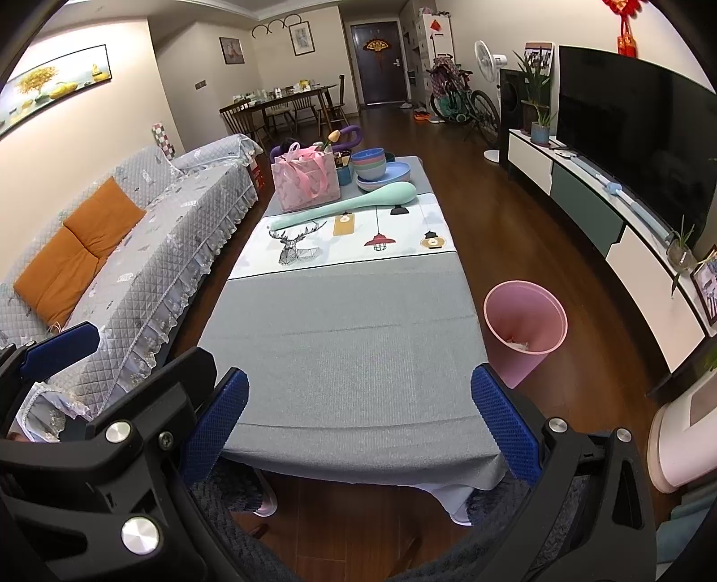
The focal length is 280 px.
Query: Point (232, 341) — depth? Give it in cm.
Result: roughly 53.8 cm
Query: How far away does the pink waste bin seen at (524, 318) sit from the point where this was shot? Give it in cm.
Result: roughly 74.7 cm
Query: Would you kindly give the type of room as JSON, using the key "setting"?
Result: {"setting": "living room"}
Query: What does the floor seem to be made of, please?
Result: Dark brown wood
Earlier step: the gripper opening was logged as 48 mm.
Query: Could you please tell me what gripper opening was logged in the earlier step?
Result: The logged gripper opening was 48 mm.
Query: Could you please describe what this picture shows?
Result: A wide-angle view of a home living and dining area, with black and blue gripper jaws in front of a cloth-covered table, a sofa on the left and a television on the right.
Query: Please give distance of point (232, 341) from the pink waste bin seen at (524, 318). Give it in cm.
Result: roughly 81.5 cm
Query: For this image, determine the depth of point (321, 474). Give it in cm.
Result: roughly 36.0 cm
